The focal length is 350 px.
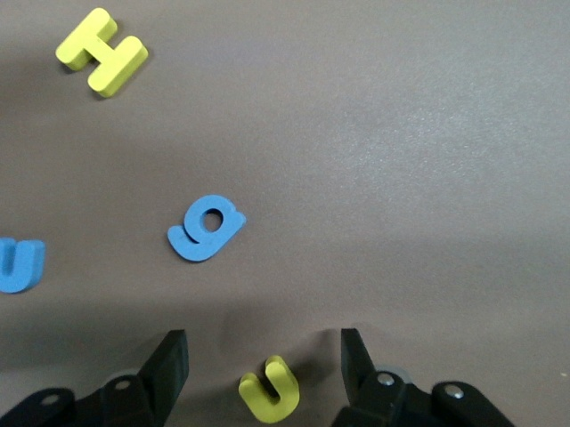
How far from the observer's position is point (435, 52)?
0.17 metres

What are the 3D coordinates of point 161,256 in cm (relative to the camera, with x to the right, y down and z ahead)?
(-6.0, 2.0, 16.4)

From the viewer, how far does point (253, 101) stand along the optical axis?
16.8 centimetres

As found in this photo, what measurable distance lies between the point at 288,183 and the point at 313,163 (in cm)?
1.6

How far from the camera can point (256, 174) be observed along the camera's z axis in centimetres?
16.6

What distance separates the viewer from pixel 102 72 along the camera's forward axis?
0.526 ft

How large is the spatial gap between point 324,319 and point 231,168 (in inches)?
3.34

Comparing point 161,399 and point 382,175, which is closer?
point 161,399

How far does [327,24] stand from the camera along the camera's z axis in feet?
0.56

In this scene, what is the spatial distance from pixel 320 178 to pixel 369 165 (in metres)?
0.03

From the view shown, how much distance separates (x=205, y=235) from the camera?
6.21 inches

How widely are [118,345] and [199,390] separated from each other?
4.4cm

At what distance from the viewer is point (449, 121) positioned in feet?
0.55

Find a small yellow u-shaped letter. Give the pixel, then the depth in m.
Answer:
(287, 393), 0.154 m

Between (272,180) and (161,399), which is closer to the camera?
(161,399)

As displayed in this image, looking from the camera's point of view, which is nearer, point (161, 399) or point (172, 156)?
point (161, 399)

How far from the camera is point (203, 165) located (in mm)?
166

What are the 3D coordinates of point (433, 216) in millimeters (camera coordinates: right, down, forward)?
(71, 1, 166)
